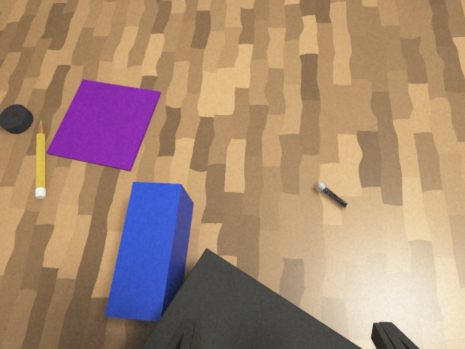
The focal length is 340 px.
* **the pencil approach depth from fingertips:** 252 mm
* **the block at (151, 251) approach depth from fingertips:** 142 mm
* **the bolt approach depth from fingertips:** 205 mm
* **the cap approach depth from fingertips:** 287 mm
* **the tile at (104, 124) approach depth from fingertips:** 282 mm
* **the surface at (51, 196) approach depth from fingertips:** 236 mm
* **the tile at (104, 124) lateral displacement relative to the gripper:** 167 mm to the left
